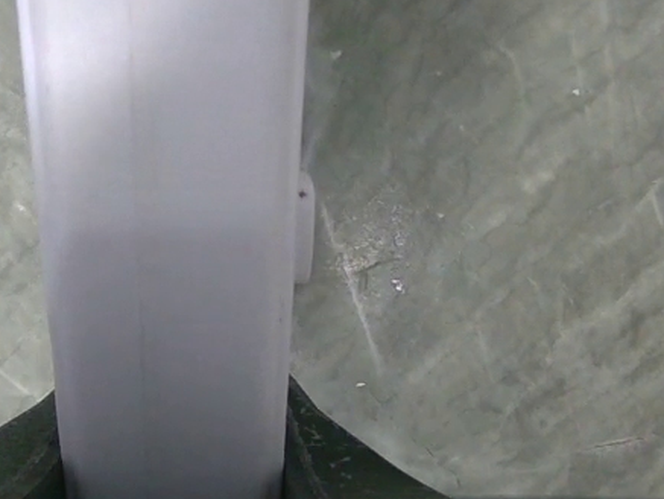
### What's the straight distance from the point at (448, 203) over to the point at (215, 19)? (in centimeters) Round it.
10 cm

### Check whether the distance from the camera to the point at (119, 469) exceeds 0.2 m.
No

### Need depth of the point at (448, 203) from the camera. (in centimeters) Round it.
16 cm

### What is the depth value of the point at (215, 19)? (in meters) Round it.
0.07 m

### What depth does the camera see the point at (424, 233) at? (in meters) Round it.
0.16 m

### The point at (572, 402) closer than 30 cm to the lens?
Yes

